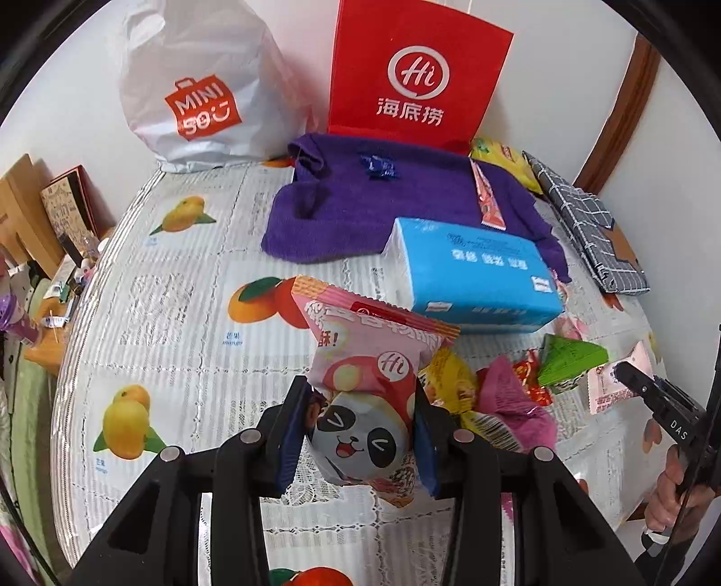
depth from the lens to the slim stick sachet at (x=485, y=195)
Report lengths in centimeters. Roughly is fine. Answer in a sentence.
The slim stick sachet at (x=485, y=195) appears at a camera distance of 34 cm.

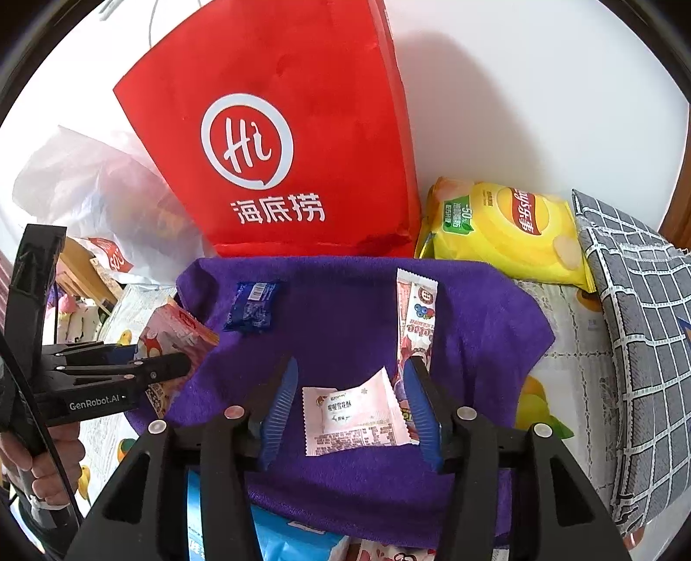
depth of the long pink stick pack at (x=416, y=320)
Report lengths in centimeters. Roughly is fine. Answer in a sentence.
The long pink stick pack at (x=416, y=320) appears at a camera distance of 19 cm.

